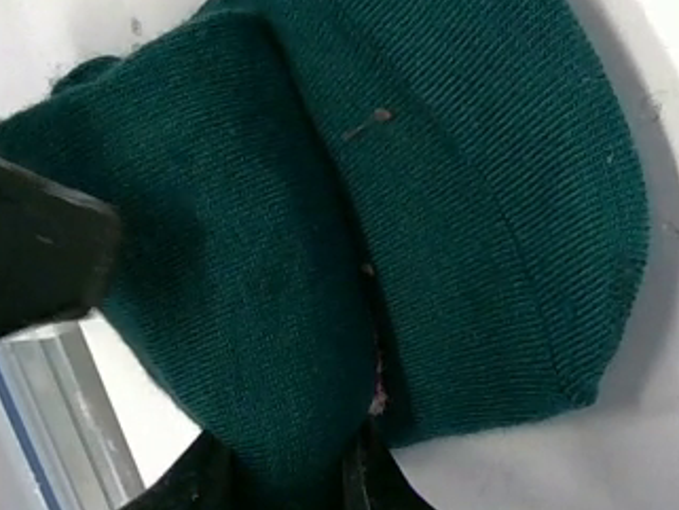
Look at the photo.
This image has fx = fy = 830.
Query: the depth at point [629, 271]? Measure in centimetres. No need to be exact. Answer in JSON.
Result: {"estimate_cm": 10}
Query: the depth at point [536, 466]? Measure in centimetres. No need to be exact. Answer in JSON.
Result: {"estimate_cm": 13}
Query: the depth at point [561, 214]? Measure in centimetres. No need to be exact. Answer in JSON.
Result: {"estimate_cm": 10}
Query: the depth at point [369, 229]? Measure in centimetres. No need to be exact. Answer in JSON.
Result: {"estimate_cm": 12}
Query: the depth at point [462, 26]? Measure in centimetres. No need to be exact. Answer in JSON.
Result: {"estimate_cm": 10}
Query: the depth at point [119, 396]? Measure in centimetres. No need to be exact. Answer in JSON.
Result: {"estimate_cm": 24}
